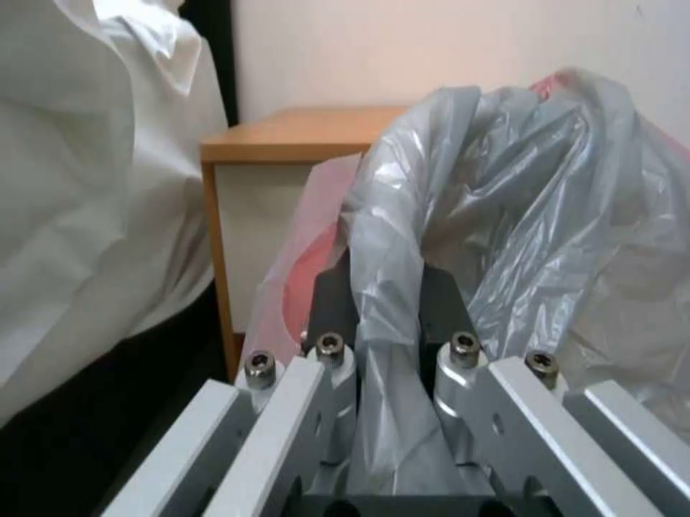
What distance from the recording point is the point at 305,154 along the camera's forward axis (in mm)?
311

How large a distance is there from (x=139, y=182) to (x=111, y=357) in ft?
0.413

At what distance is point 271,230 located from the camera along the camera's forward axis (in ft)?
1.167

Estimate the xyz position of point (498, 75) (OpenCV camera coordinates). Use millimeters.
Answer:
(255, -228, 583)

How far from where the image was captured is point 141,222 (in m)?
0.345

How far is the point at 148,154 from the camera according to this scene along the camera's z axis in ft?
1.179

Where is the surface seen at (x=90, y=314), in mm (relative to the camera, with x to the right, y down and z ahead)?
(-206, 35, 281)

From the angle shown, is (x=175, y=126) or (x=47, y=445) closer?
(x=47, y=445)

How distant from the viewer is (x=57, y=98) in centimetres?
18.3

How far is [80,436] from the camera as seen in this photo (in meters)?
0.287

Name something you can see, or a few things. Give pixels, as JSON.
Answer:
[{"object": "garbage bag", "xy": [503, 215]}]

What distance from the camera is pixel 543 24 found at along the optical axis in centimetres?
55.4

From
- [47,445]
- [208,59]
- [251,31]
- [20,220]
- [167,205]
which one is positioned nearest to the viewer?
[20,220]

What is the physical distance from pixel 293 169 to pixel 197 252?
19.7 centimetres

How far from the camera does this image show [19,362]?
191 mm

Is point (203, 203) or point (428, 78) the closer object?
point (203, 203)

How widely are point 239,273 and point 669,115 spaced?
2.276 feet

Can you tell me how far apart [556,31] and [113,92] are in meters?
0.623
